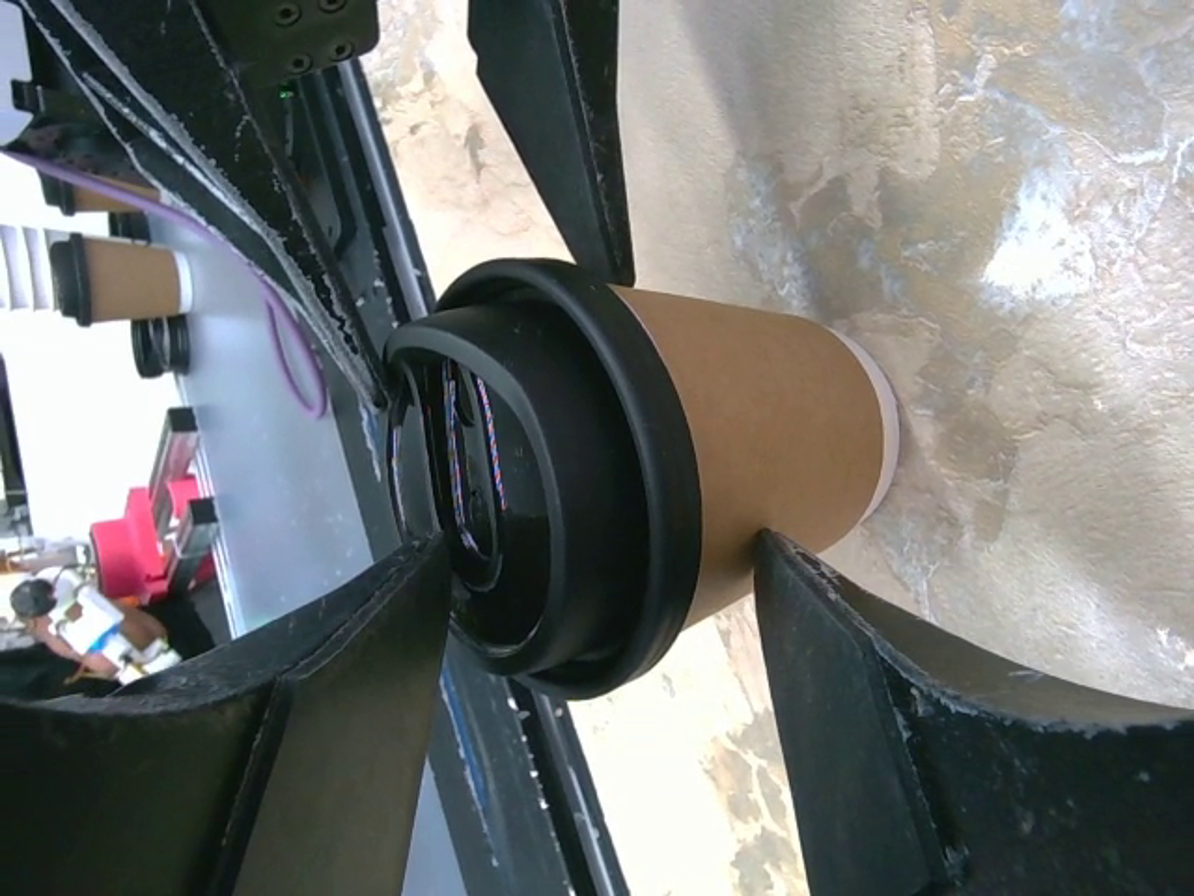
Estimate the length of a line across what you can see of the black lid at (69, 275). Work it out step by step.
Actual size ≈ 7.5 cm
Opposite edges: (65, 240), (75, 320)
Apparent size = √((75 - 65)² + (320 - 240)²) = 81 px
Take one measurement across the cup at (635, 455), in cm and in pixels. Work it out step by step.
Actual size ≈ 7.7 cm
Opposite edges: (505, 262), (734, 601)
Apparent size = √((734 - 505)² + (601 - 262)²) = 409 px
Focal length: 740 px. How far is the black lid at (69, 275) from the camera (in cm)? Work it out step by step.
Depth = focal length · actual size / apparent size = 740 · 7.5 / 81 = 68.5 cm
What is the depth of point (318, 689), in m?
0.080
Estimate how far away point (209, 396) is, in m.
0.744
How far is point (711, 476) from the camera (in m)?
0.124
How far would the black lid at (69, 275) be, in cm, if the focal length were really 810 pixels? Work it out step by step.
Depth = focal length · actual size / apparent size = 810 · 7.5 / 81 = 75.0 cm
